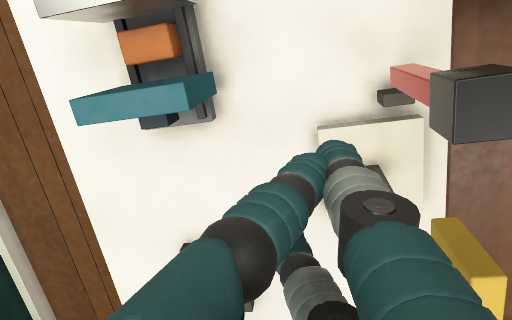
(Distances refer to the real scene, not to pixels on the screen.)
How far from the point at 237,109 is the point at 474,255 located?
479mm

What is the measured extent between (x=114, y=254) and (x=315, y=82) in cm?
62.6

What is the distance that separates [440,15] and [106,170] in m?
0.704

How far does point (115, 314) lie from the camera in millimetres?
52

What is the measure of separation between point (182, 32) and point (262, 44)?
0.456ft

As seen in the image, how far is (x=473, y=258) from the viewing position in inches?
8.20

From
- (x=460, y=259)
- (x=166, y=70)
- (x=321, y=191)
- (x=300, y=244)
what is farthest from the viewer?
(x=166, y=70)

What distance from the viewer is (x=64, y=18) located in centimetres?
46.4

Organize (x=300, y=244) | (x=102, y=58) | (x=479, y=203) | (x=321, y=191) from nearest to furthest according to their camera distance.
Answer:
1. (x=321, y=191)
2. (x=300, y=244)
3. (x=102, y=58)
4. (x=479, y=203)

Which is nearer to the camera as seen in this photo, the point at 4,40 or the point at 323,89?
the point at 323,89

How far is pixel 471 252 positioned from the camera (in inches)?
8.41

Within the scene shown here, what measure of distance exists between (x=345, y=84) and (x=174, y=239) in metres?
0.506

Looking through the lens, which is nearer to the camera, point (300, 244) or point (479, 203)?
point (300, 244)

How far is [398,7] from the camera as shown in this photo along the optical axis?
0.527m

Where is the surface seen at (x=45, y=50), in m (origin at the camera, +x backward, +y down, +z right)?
(-0.640, -0.216, -0.415)

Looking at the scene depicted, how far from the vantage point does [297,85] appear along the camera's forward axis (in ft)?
1.947

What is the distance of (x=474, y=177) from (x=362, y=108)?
1.117 metres

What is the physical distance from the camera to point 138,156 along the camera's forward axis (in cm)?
69.3

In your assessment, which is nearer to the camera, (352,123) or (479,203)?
(352,123)

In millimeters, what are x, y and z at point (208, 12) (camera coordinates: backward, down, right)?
(-572, -260, -84)

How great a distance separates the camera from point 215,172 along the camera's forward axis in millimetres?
680

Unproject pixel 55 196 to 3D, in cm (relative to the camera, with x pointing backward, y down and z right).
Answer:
(-176.8, 19.9, -109.1)

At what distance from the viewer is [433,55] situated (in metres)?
0.544
